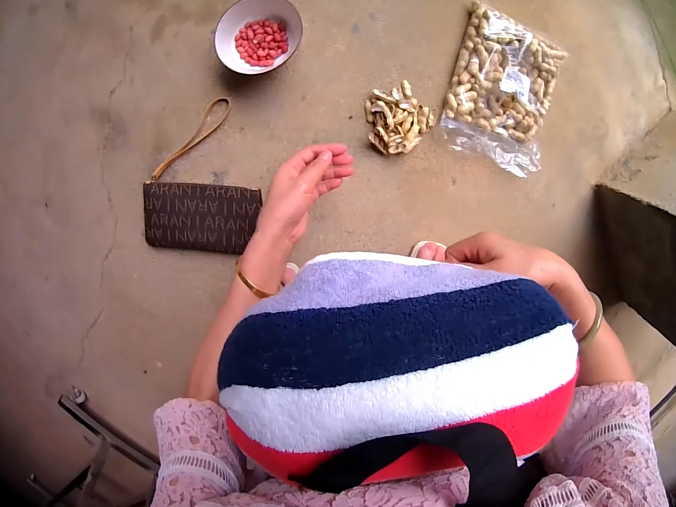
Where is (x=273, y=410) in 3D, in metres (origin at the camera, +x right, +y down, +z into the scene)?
(-0.034, 0.078, 0.153)

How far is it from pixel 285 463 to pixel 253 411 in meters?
0.032

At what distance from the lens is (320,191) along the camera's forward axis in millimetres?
402

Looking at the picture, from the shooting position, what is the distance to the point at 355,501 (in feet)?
0.549

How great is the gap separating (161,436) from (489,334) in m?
0.283

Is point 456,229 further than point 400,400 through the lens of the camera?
Yes

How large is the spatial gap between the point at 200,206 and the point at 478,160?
1.425ft

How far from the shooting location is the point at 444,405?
0.480 feet

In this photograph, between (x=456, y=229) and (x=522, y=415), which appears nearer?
(x=522, y=415)

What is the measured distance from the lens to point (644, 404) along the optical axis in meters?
0.197

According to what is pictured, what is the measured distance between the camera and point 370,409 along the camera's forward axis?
148 millimetres

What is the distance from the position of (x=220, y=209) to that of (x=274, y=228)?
0.605 ft

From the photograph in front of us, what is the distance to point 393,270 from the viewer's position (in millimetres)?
215

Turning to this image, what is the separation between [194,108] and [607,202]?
0.738m

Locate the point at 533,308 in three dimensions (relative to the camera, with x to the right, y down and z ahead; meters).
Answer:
(0.110, 0.031, 0.165)

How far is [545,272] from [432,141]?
28.6 centimetres

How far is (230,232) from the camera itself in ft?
1.596

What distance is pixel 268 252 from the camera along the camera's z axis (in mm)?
337

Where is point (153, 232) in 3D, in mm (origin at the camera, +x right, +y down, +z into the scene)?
(-292, -35, 473)

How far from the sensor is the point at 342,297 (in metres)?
0.189
